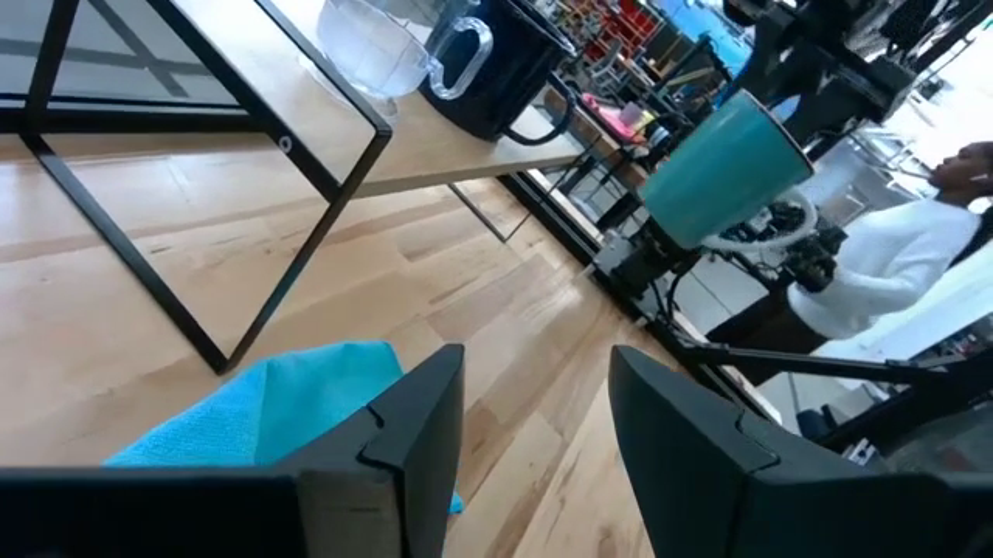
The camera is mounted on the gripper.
**Determine the lateral and vertical displacement of the end effector required to align it with the handle seen at (467, 24) in the gripper frame. Report lengths in centimetres.**
Correction is 2.8 cm to the left and 9.5 cm up.

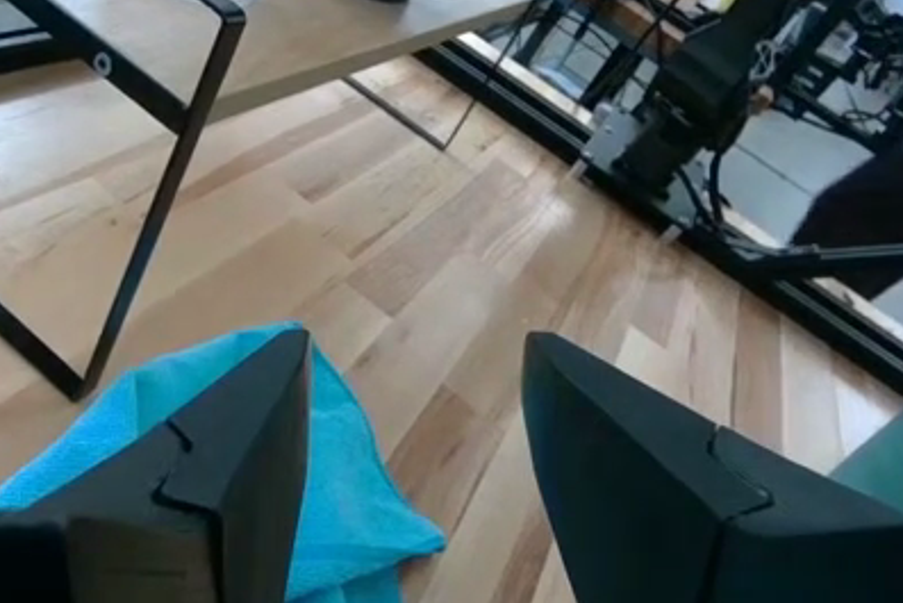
**Determine the lateral and vertical displacement of the end effector required to align it with the teal cloth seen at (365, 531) in the gripper frame. Report lengths in centimetres.**
Correction is 1.0 cm to the left and 16.2 cm down.

